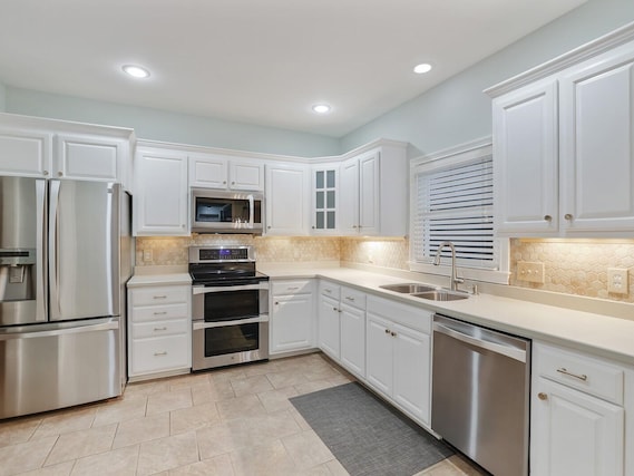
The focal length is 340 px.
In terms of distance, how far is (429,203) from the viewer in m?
3.05

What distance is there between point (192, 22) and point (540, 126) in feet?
7.20

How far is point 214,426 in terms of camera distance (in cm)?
240

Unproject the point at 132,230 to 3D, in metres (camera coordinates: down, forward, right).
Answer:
(-0.08, 3.37, -1.81)

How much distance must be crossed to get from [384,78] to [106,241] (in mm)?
2635

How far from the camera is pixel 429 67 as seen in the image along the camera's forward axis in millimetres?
2633

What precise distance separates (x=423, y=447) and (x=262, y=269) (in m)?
2.60

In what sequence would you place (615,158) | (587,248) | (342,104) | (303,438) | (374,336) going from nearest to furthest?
(615,158)
(587,248)
(303,438)
(374,336)
(342,104)

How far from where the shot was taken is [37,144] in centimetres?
274

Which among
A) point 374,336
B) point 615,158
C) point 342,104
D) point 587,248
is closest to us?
point 615,158

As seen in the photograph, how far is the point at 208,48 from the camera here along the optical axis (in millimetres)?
2445

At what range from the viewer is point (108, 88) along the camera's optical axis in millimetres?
3139

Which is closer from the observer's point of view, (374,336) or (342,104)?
(374,336)

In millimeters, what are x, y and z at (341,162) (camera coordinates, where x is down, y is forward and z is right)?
(-881, 3890, 291)

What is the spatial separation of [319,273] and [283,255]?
2.41 feet

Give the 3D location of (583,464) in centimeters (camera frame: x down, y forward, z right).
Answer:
(94, 135, 111)

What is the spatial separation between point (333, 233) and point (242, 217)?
1044mm

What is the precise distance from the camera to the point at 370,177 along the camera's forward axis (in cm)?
333

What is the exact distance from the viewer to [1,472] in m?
1.98

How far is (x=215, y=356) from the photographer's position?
3.34 meters

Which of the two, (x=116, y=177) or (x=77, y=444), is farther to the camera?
(x=116, y=177)

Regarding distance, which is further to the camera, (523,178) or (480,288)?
(480,288)

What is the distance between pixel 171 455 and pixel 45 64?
3043 millimetres
